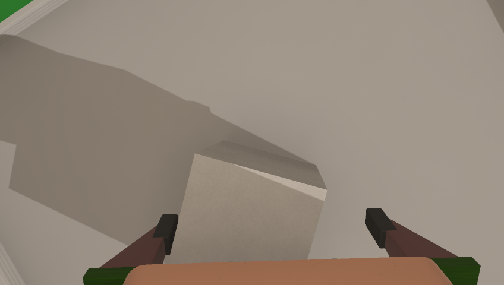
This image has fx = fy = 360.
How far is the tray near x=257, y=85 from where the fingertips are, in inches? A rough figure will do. ~3 inches
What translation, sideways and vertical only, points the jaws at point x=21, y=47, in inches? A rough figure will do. 5 inches to the left and 3 inches up
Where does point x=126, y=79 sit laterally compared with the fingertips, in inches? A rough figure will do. 3 inches to the left
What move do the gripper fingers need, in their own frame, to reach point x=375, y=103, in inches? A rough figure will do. 2 inches to the right, 2 inches up and 1 inch forward
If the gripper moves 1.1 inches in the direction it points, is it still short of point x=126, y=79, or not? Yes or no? yes
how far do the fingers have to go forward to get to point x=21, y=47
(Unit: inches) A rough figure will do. ~2 inches
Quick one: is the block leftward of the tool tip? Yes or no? yes
